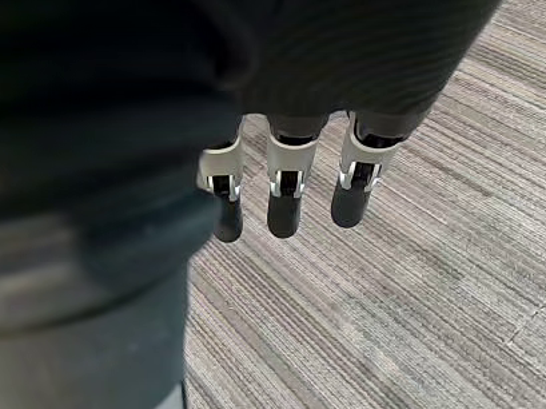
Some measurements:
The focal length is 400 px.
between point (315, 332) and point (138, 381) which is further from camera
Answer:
From the camera's viewpoint, the farther of point (315, 332) and point (138, 381) is point (315, 332).
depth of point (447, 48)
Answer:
From where the picture was taken, point (447, 48) is about 76 millimetres away.
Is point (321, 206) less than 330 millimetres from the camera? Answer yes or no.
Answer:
no
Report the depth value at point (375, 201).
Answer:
The scene depth at point (375, 201) is 642 millimetres.
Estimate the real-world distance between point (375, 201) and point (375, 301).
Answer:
Between point (375, 201) and point (375, 301), the distance is 159 millimetres.
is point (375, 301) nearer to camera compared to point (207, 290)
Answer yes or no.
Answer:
yes
